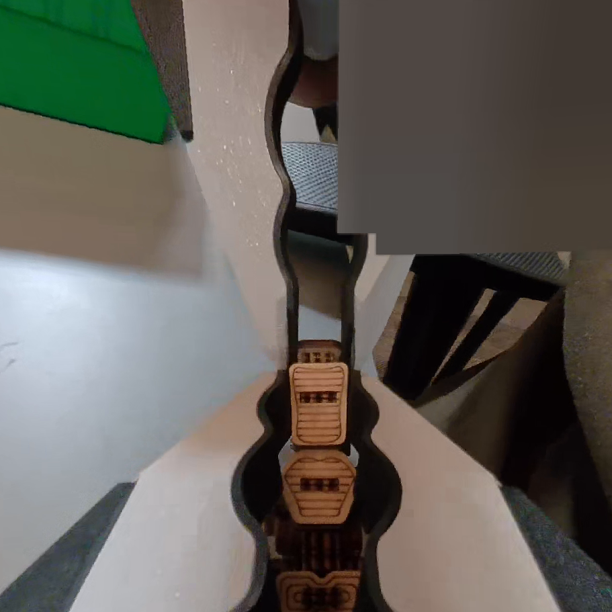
> How much is the distance from the surface at [244, 351] to the surface at [13, 150]? Use cm. Roughly is fine. Spell it out.
Seventeen centimetres
> Estimate how far the surface at [279, 607] lies from the surface at [37, 5] in the physical scene. Use cm. Roughly is fine. Spell it out.
Thirty-two centimetres
> Which is closer to where the photo was taken from, the surface at [244, 351] or the surface at [13, 150]?
The surface at [244, 351]
> What's the distance between the surface at [191, 355] and the surface at [405, 484]? Use cm. Roughly is fine. Spell it out.
Seventeen centimetres
